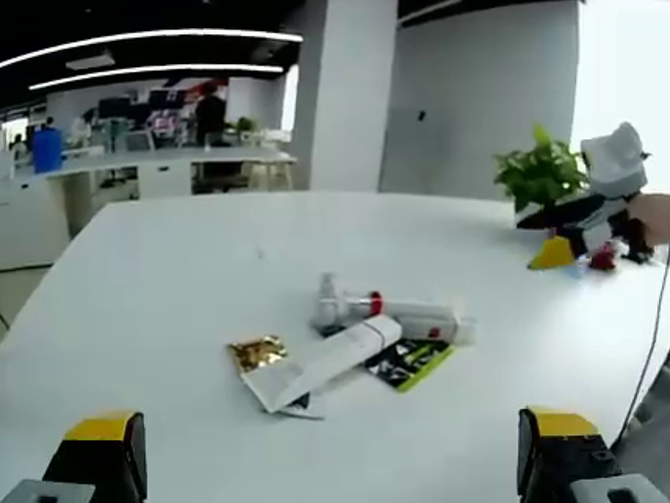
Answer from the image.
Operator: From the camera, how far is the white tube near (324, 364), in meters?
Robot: about 0.325 m
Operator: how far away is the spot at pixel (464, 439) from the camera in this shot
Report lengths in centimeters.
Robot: about 26.2 cm
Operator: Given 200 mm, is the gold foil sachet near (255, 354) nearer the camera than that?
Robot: no
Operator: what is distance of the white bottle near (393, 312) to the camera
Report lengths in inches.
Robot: about 16.2 in
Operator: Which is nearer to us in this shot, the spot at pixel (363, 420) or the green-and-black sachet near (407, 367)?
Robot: the spot at pixel (363, 420)
